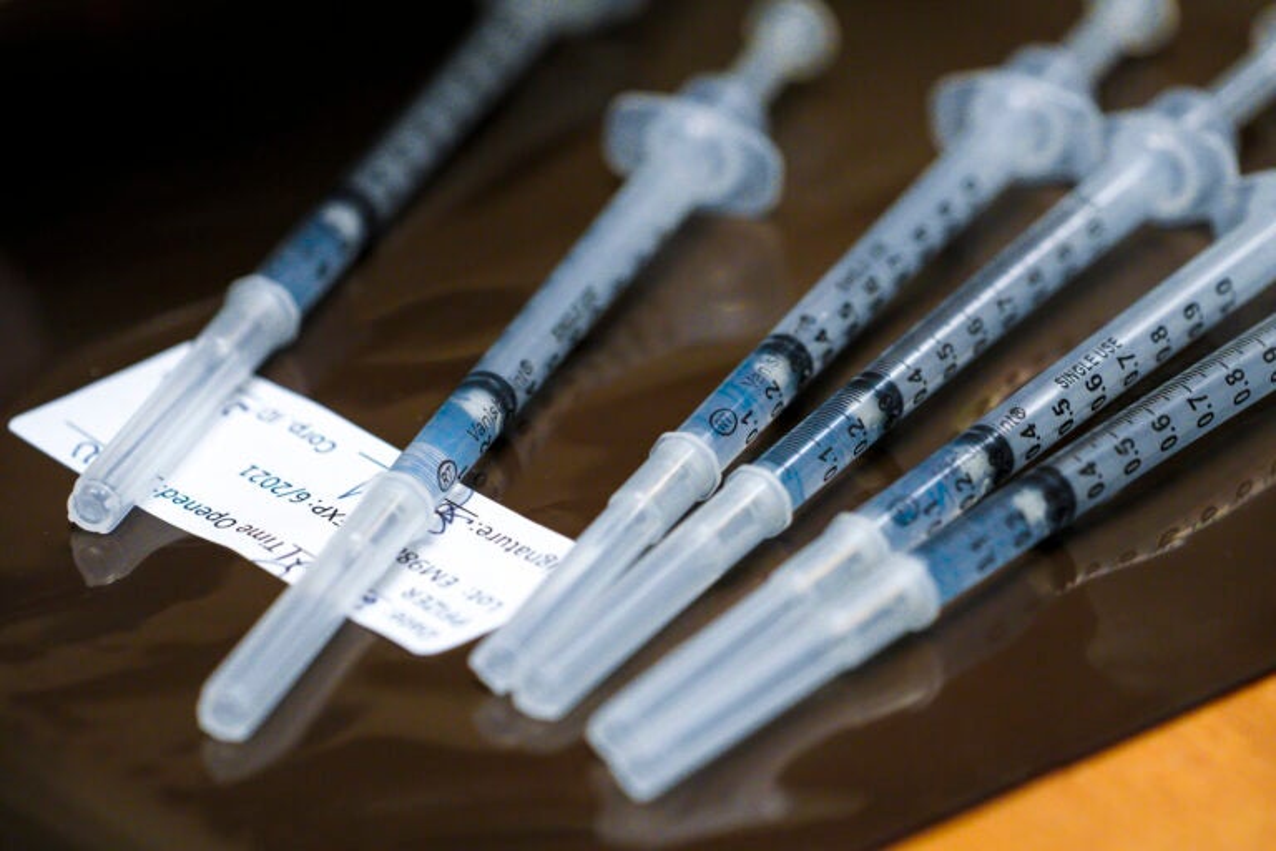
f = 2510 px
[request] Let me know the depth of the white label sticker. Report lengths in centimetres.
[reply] 31.2
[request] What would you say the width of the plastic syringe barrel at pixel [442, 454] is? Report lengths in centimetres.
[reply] 0.7
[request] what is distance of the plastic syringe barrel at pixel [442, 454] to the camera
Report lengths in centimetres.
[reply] 30.6
